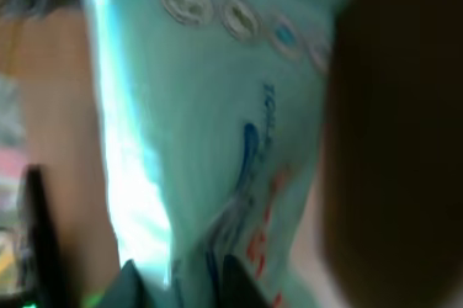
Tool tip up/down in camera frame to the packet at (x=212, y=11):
up
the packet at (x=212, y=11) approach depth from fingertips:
32 mm
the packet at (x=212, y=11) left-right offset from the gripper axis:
right by 8 mm
